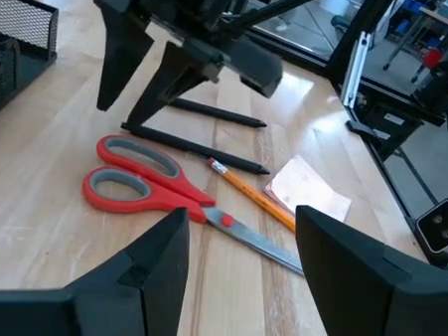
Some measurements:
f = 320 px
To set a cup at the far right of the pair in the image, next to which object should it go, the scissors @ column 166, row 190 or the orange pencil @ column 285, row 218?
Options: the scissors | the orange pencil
the orange pencil
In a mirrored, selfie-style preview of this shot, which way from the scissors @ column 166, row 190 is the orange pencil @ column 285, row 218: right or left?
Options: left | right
left
